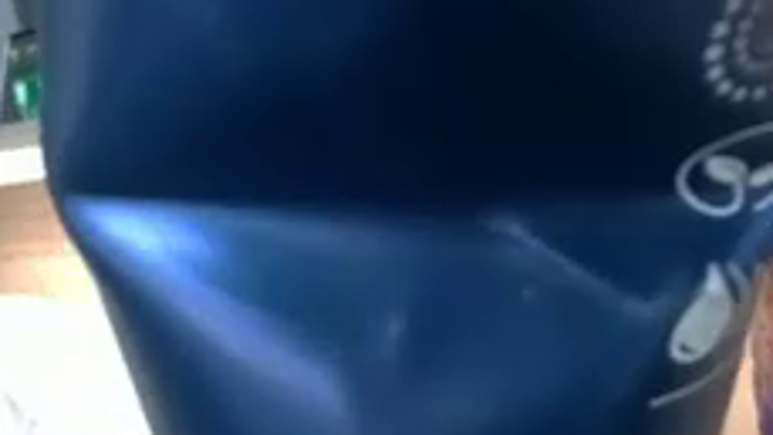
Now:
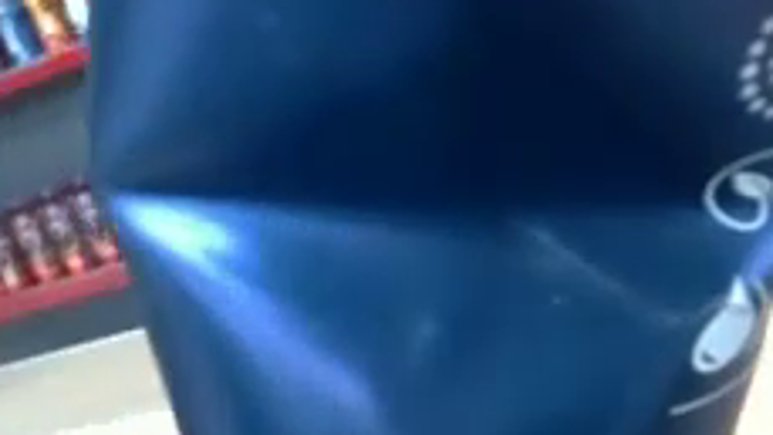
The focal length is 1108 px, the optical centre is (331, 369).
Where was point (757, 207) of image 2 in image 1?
on the gripper
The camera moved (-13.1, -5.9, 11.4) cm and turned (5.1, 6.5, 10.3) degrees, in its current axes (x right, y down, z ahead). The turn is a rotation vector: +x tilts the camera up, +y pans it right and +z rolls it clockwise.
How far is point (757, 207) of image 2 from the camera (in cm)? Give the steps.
Same point in image 1: it moves with the camera, so can't triangulate
Depth ≈ 5.0 cm
